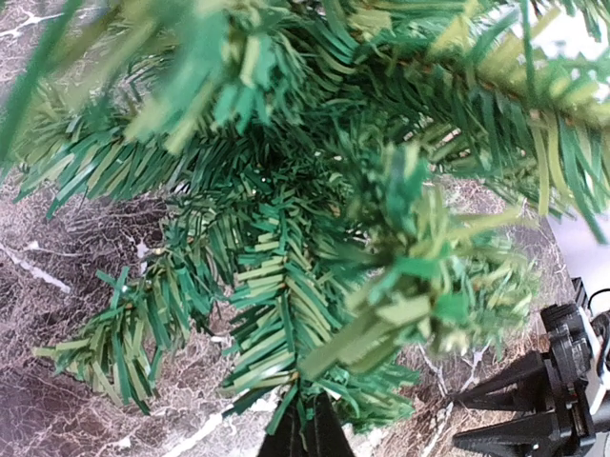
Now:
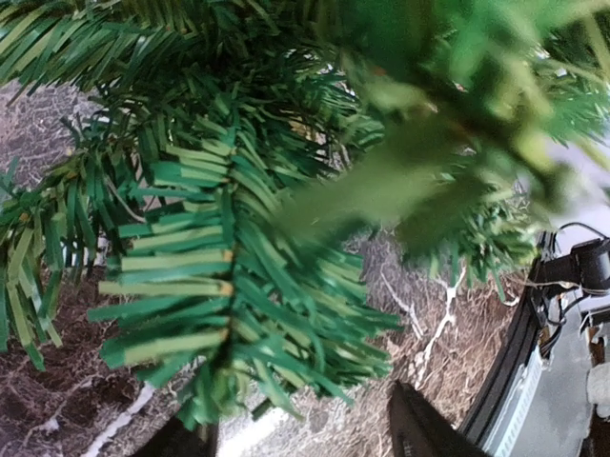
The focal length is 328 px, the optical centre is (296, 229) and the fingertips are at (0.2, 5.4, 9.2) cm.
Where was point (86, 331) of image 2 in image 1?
[165, 371]
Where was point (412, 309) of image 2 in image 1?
[440, 371]
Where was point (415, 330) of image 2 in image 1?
[440, 389]
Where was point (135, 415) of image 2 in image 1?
[198, 442]
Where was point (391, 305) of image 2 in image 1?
[422, 366]
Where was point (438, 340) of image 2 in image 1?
[460, 399]
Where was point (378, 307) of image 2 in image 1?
[411, 367]
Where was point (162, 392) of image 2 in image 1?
[223, 425]
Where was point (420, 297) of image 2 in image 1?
[449, 360]
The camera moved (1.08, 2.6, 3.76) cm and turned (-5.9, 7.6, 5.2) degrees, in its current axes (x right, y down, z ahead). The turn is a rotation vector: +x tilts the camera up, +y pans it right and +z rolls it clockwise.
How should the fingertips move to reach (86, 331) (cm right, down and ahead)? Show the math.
Same point in image 1: (165, 371)
Lens distortion: too large to triangulate
Estimated depth ≈ 14.0 cm
Right of the camera ≈ -10.9 cm
Down from the camera ≈ 5.3 cm
Offset = (right, down, depth) − fingertips = (-10.9, 5.3, 14.0) − (0.2, 5.4, 9.2) = (-11.1, -0.1, 4.8) cm
Between the fingers? no
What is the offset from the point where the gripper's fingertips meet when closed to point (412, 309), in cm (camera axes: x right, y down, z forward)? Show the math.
Same point in image 1: (440, 371)
Lens distortion: too large to triangulate
Estimated depth ≈ 26.2 cm
Right of the camera ≈ 9.8 cm
Down from the camera ≈ 6.9 cm
Offset = (right, down, depth) − fingertips = (9.8, 6.9, 26.2) − (0.2, 5.4, 9.2) = (9.6, 1.5, 17.0) cm
Between the fingers? no
